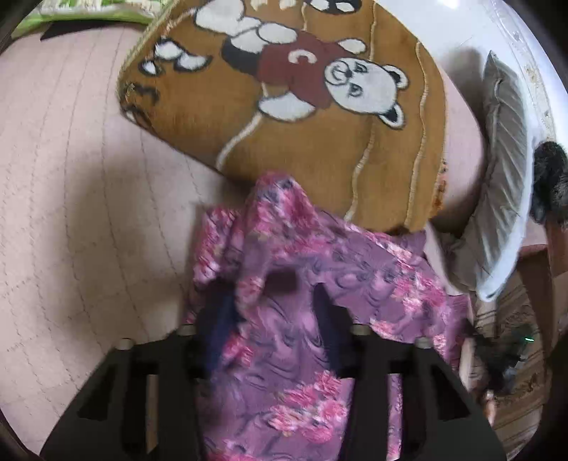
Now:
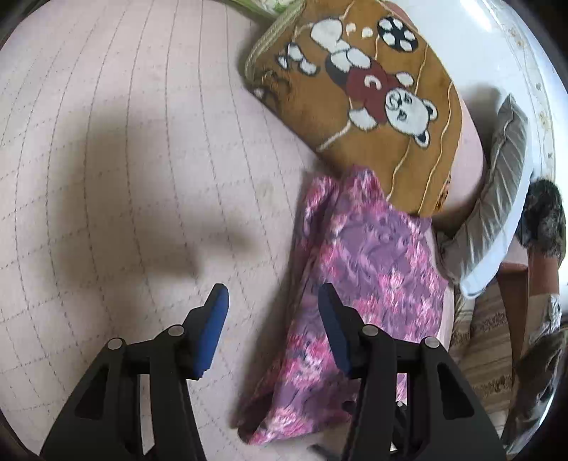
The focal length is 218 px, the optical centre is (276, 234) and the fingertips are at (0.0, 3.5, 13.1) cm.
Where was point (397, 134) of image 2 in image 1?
[352, 117]
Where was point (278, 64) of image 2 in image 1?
[142, 72]
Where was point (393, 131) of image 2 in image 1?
[345, 113]
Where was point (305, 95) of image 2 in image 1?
[179, 98]
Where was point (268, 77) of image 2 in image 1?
[131, 92]
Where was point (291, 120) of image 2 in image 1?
[168, 137]
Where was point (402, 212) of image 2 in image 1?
[374, 233]
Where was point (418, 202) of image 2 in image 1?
[403, 208]
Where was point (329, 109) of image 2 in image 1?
[220, 106]
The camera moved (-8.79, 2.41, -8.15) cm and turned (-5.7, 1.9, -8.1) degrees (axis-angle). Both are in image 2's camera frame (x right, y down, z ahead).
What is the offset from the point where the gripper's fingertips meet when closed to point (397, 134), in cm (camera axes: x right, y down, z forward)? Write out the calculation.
Match in image 1: (352, 117)
Lens distortion: too large to triangulate
Estimated depth ≈ 23.2 cm
Right of the camera ≈ 15.9 cm
Down from the camera ≈ -13.1 cm
From the fingertips = (right, down, depth) - fingertips = (15.9, -13.1, 23.2) - (0.0, 3.5, 13.1) = (15.9, -16.6, 10.1) cm
Between the fingers? no
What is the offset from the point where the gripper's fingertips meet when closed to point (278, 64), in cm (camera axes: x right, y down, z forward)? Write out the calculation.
Match in image 1: (142, 72)
Lens distortion: too large to triangulate
Estimated depth ≈ 17.6 cm
Right of the camera ≈ 0.1 cm
Down from the camera ≈ -17.8 cm
From the fingertips = (right, down, depth) - fingertips = (0.1, -17.8, 17.6) - (0.0, 3.5, 13.1) = (0.1, -21.3, 4.5) cm
Between the fingers? no
